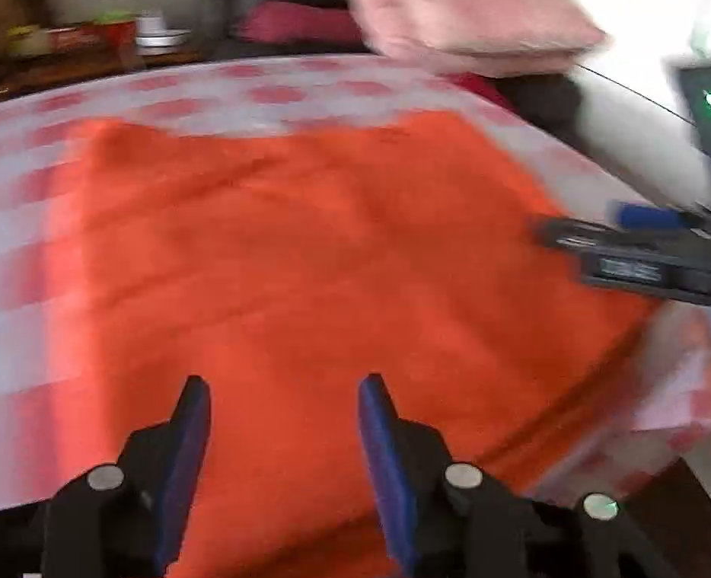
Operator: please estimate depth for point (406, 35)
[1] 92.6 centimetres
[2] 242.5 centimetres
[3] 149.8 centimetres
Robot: 1
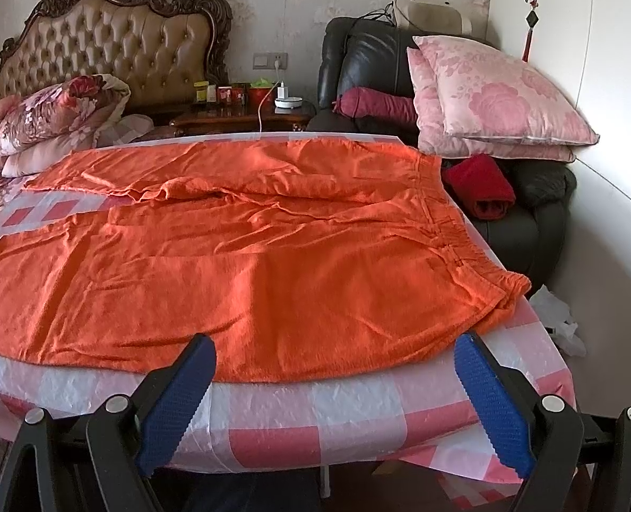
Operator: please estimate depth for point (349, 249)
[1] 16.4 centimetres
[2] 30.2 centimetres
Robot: 2
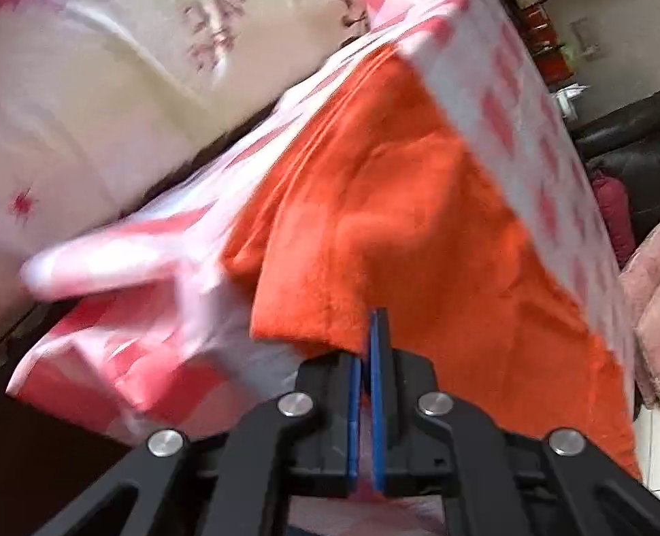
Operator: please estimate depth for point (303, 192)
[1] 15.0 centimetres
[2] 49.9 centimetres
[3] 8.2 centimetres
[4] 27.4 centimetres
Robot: 1
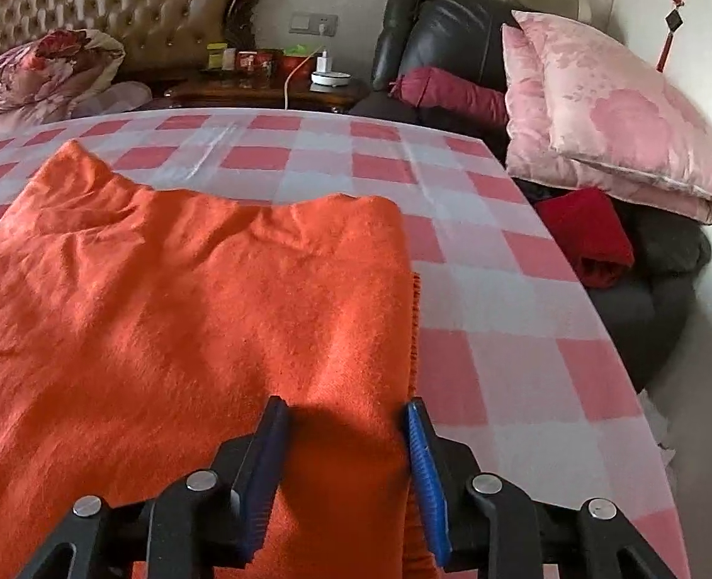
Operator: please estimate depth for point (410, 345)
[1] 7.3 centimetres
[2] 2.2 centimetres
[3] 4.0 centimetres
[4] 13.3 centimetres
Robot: 4
